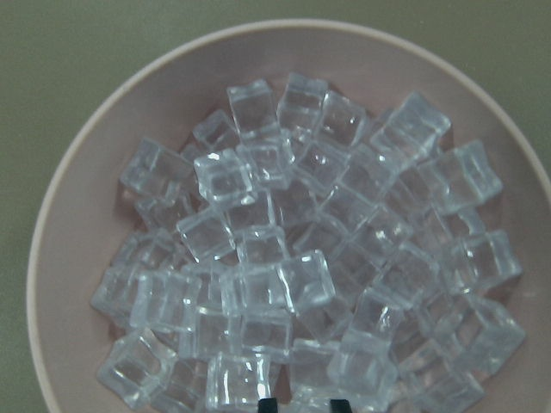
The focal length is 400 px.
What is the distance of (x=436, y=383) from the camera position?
17.4 centimetres

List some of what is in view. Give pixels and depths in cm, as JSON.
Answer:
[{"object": "ice", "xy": [284, 283], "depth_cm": 18.9}]

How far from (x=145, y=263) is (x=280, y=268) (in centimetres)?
6.6

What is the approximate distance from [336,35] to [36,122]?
0.211m

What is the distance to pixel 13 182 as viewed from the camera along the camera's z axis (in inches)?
10.24

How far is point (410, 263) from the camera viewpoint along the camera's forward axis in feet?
0.621

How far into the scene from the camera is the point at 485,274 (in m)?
0.175

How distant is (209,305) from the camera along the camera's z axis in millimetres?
186

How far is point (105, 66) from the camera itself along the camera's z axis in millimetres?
274

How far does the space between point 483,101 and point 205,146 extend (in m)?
0.126

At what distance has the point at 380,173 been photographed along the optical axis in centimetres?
19.3

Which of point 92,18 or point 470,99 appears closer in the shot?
point 470,99

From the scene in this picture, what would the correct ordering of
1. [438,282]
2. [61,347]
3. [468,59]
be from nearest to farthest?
[61,347] → [438,282] → [468,59]

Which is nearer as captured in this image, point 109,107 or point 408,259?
point 109,107

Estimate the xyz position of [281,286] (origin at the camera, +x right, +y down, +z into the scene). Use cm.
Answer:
(0.3, 3.6, 18.8)

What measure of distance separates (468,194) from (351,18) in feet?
0.523

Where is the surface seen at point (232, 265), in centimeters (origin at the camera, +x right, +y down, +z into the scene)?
(-2.1, 2.8, 19.5)

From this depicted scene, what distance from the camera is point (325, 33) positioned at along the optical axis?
0.168 meters
